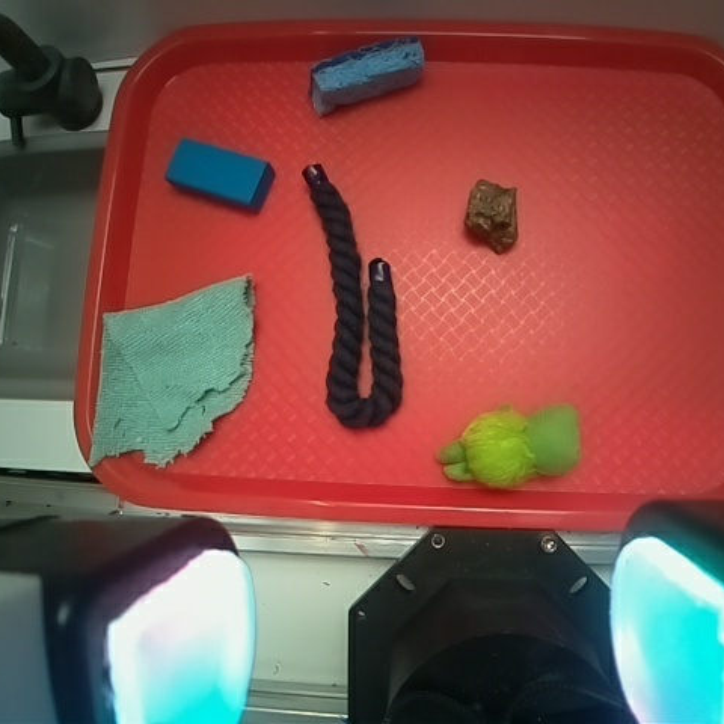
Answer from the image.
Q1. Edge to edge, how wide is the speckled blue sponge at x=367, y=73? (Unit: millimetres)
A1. 33

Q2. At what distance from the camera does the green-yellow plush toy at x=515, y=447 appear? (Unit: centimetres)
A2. 28.9

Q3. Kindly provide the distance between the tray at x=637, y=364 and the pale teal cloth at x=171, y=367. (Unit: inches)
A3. 11.9

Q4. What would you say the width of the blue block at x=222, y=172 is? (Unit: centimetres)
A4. 3.5

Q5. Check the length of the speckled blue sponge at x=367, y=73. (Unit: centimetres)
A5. 8.0

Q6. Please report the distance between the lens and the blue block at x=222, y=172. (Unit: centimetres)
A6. 32.5

